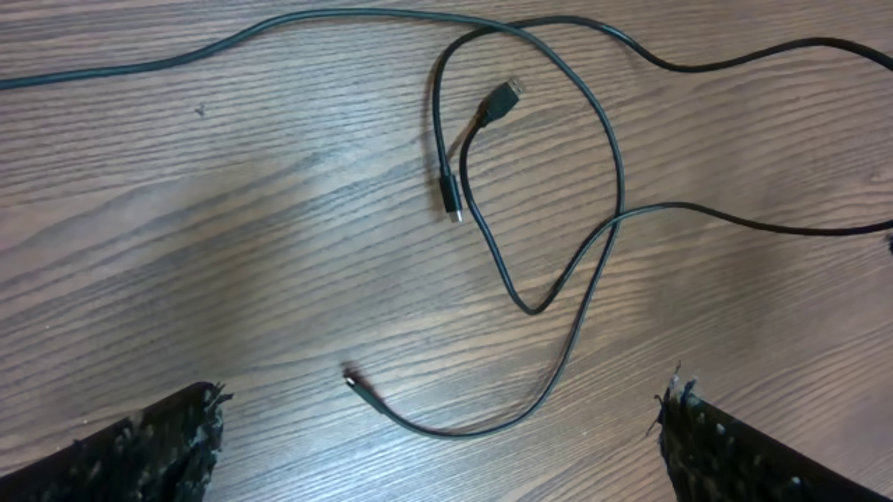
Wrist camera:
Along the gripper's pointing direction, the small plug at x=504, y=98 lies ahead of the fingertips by 255 millimeters.
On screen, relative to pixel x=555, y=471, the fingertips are higher.
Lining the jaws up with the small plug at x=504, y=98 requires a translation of 39 millimeters right and 30 millimeters up.
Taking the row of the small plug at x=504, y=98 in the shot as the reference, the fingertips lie below it.
